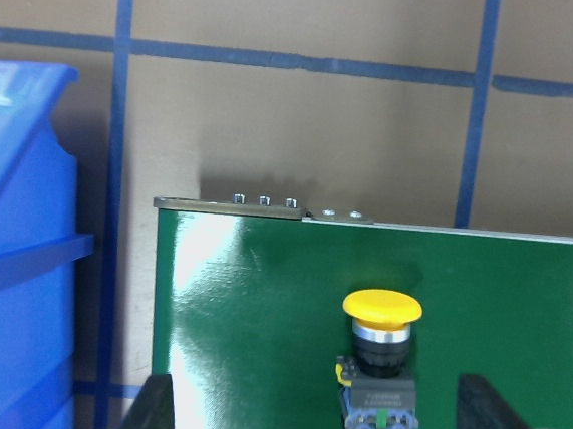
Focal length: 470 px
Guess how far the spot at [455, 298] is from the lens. approximately 0.257 m
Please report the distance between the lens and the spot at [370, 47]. approximately 0.309 m
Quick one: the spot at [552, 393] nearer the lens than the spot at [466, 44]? yep
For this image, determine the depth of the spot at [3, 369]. approximately 0.237 m
